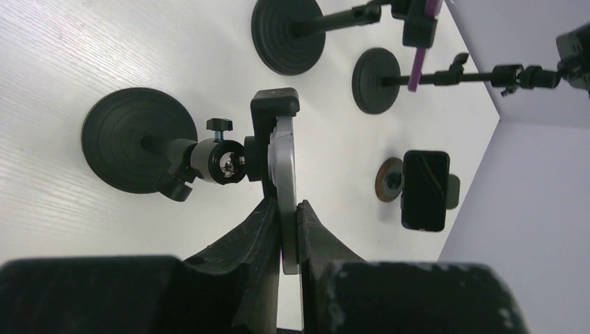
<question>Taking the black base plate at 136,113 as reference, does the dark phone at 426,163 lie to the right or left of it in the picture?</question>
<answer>Right.</answer>
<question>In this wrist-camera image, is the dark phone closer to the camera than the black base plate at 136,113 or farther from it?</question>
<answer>Farther.</answer>
